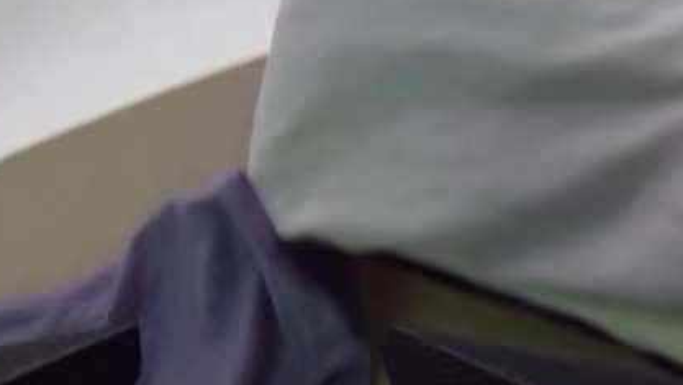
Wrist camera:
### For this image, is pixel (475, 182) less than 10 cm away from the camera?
No

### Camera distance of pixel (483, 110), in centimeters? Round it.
Approximately 22 cm

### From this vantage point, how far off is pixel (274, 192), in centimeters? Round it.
Approximately 24 cm

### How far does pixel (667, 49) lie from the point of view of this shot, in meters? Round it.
Approximately 0.19 m

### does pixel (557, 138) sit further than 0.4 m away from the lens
No

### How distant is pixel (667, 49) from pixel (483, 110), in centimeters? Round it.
Approximately 8 cm

